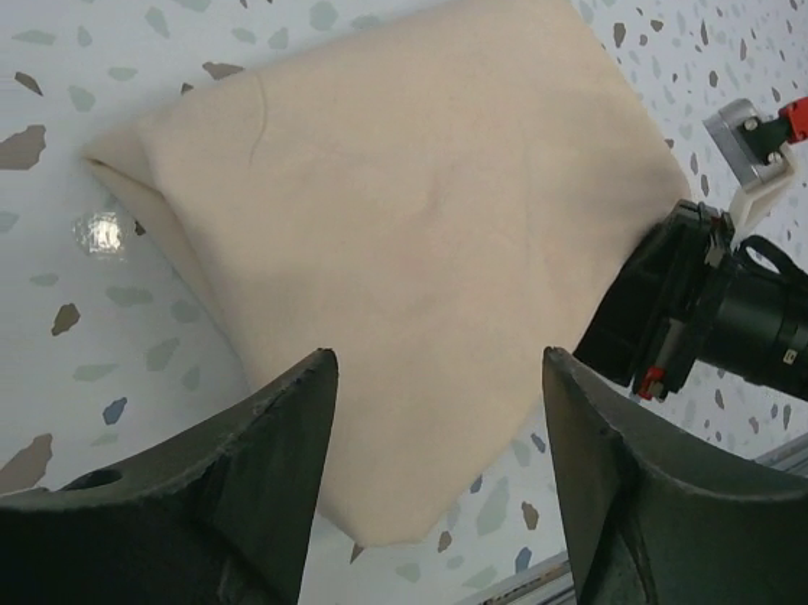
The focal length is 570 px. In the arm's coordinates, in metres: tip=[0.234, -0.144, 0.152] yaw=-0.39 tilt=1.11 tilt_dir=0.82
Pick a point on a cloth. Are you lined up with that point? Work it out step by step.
Cloth: pixel (383, 139)
Spot straight below the gripper: (273, 352)
Error right in the image ~ 0.034 m
Error up in the image ~ 0.101 m
Image right, in the arm's axes = (cos(yaw), sin(yaw)) = (cos(-0.39), sin(-0.39)) = (0.925, -0.380)
Image up, in the arm's axes = (-sin(yaw), cos(yaw)) = (0.380, 0.925)
Move = error right * image right + error up * image up = 0.034 * (0.925, -0.380) + 0.101 * (0.380, 0.925) = (0.070, 0.081) m
Target = tip + move = (0.234, -0.144) + (0.070, 0.081) = (0.304, -0.063) m
Length of the move = sqrt(0.070**2 + 0.081**2) = 0.107 m
Lined up (within 0.02 m)? 0.107 >= 0.02, so no
